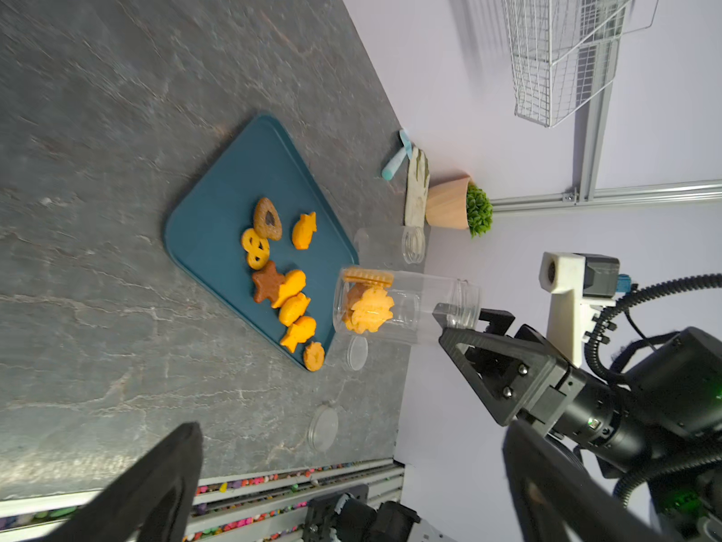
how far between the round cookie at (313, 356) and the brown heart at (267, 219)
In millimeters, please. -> Best guess: 203 mm.
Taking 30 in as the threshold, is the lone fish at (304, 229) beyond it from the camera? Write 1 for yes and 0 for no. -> 0
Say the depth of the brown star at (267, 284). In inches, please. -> Depth: 14.5 in.
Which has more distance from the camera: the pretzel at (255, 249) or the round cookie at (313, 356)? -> Probably the round cookie.
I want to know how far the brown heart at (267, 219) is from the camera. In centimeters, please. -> About 37.3 cm from the camera.
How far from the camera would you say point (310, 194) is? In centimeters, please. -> I'd say 45.8 cm.
